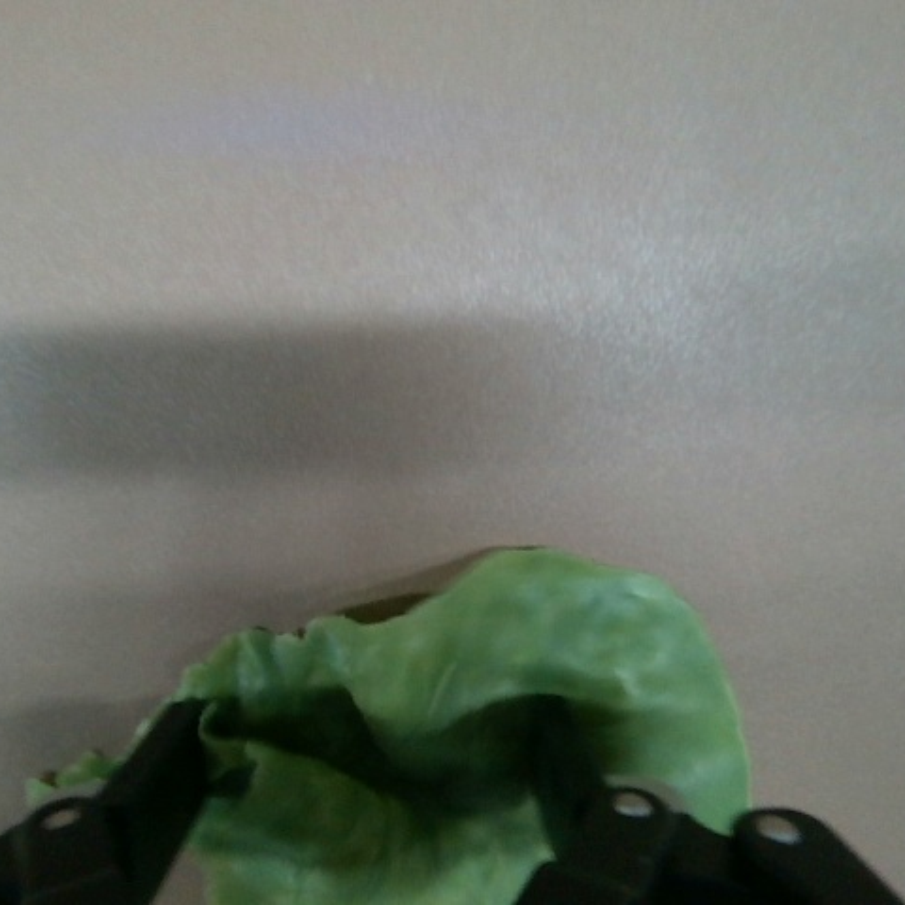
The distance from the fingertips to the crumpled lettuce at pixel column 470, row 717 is 0.045 metres.
